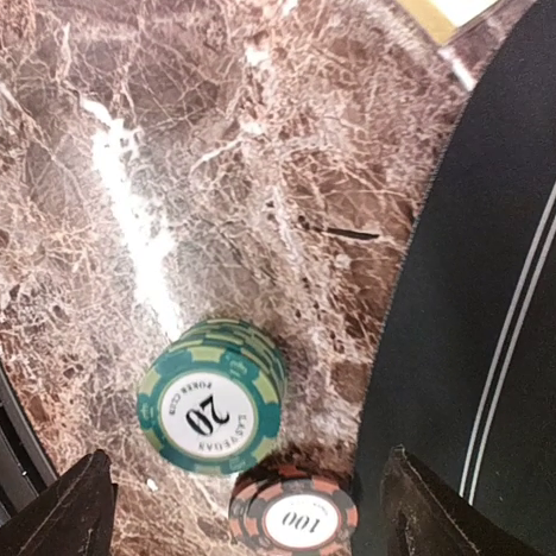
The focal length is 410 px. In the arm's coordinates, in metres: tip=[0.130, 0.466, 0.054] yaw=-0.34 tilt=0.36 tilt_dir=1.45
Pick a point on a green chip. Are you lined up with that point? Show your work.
Green chip: at (208, 406)
Going straight down, the gripper lands at: (251, 456)
Offset right in the picture ~ -0.012 m
Offset up in the picture ~ 0.015 m
Picture right, in the arm's axes = (cos(yaw), sin(yaw)) = (cos(-0.34), sin(-0.34)) = (0.943, -0.333)
Picture up, in the arm's axes = (-sin(yaw), cos(yaw)) = (0.333, 0.943)
Move = offset right * picture right + offset up * picture up = -0.012 * (0.943, -0.333) + 0.015 * (0.333, 0.943) = (-0.006, 0.018) m
Goal = tip + move = (0.130, 0.466) + (-0.006, 0.018) = (0.124, 0.484) m
Distance to move = sqrt((-0.006)**2 + 0.018**2) = 0.019 m
Lined up (within 0.02 m)? 0.019 < 0.02, so yes
